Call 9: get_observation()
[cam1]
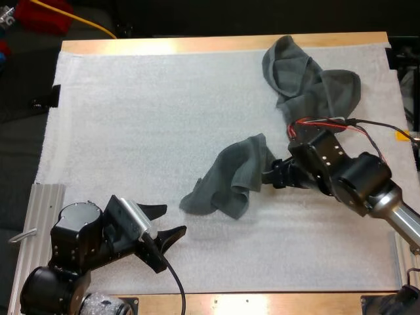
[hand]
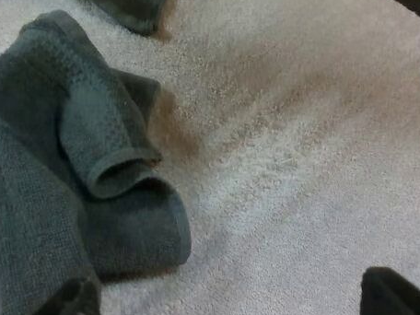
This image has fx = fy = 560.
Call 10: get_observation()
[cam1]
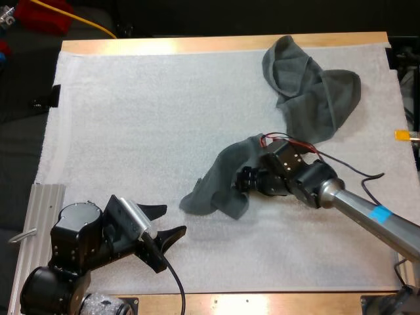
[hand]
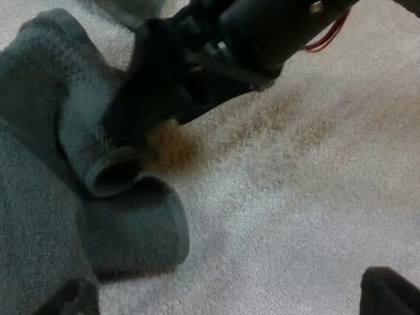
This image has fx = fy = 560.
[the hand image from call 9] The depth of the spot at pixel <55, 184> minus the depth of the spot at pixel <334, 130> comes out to -16.4 centimeters.
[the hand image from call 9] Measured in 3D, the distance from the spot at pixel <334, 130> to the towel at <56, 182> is 25.9 centimeters.
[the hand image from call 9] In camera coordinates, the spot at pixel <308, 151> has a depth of 46.8 centimeters.
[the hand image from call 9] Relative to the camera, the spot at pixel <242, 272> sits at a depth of 38.4 centimeters.
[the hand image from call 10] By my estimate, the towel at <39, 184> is 32.5 centimeters from the camera.
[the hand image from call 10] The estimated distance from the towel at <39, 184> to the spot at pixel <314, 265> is 20.1 centimeters.
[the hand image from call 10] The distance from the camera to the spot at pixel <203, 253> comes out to 38.5 centimeters.
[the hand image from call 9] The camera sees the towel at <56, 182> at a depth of 32.8 centimeters.
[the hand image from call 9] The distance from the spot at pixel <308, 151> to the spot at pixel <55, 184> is 22.4 centimeters.
